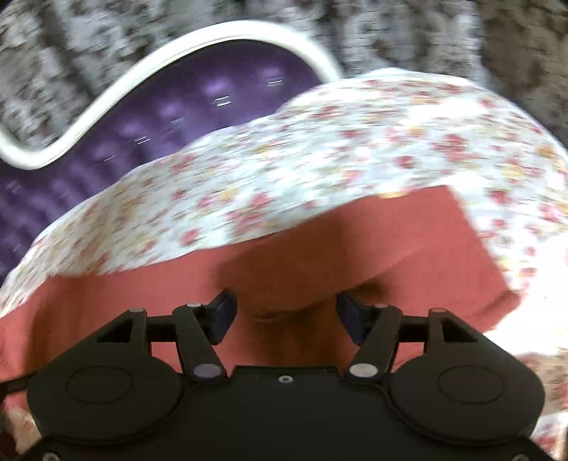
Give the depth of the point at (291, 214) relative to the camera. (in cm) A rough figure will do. 26
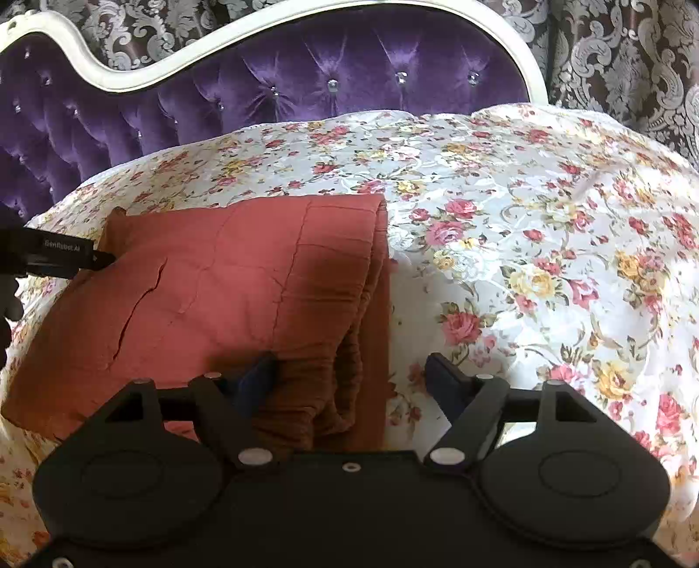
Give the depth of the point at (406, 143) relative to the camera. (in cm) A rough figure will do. 33
